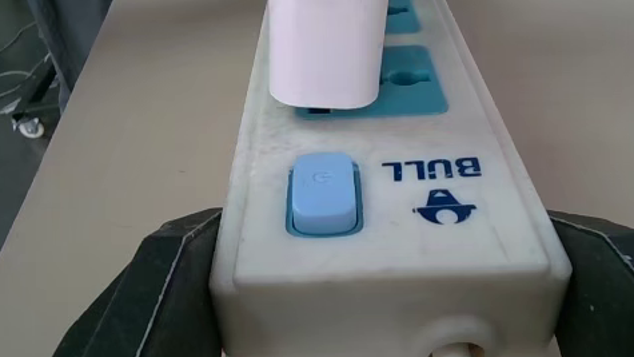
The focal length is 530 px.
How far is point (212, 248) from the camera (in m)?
0.09
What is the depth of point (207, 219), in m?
0.09
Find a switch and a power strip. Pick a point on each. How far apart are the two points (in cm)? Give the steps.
Switch: at (323, 197), depth ≈ 8.9 cm
Power strip: at (427, 249), depth ≈ 8.3 cm
Gap across the image ≈ 1.8 cm
Depth gap = 8.9 - 8.3 = 0.6 cm
Distance = √(gap across the image² + depth gap²) = √(1.8² + 0.6²) = 1.9 cm
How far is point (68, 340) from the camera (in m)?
0.06
